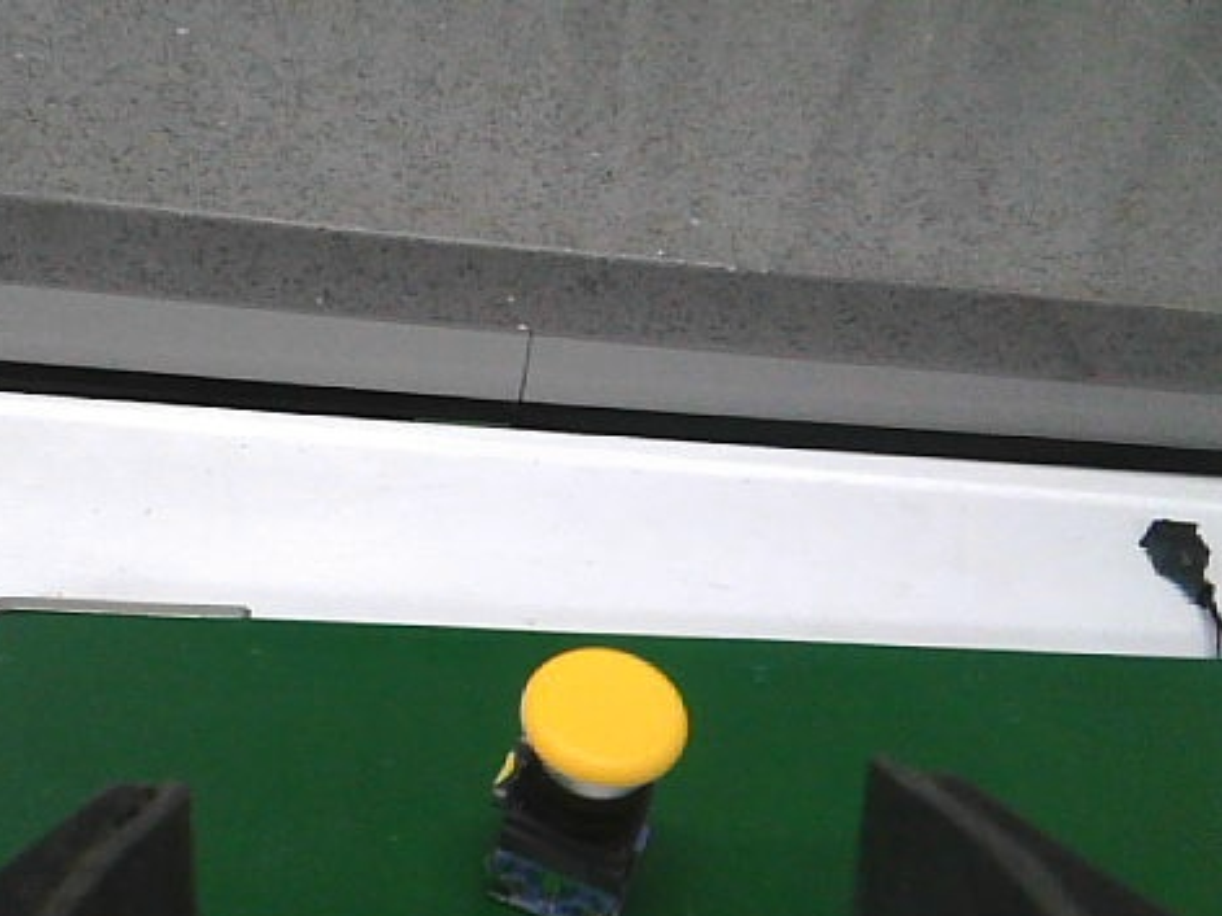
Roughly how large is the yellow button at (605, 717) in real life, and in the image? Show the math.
Physical size ≈ 3.8 cm
Opposite edges: (522, 717), (686, 717)
Apparent size = 686 - 522 = 164 px
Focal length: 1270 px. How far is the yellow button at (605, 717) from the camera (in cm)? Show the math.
Depth = focal length * physical size / apparent size = 1270 * 3.8 / 164 = 29.4 cm
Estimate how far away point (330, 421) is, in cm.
57.2
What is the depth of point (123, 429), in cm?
54.9
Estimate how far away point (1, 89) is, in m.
0.542
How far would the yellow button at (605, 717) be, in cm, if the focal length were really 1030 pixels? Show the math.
Depth = focal length * physical size / apparent size = 1030 * 3.8 / 164 = 23.9 cm
